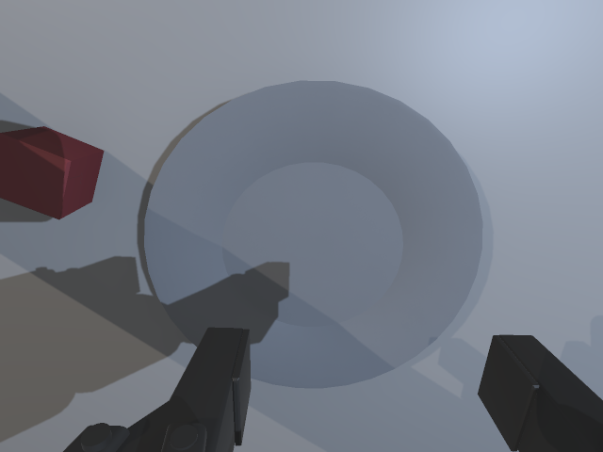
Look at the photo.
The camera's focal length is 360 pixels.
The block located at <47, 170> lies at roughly 16.6cm from the camera.
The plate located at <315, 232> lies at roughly 20.8cm from the camera.
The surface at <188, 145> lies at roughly 17.9cm from the camera.
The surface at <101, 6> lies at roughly 17.0cm from the camera.
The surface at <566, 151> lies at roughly 19.4cm from the camera.
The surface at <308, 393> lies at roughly 25.8cm from the camera.
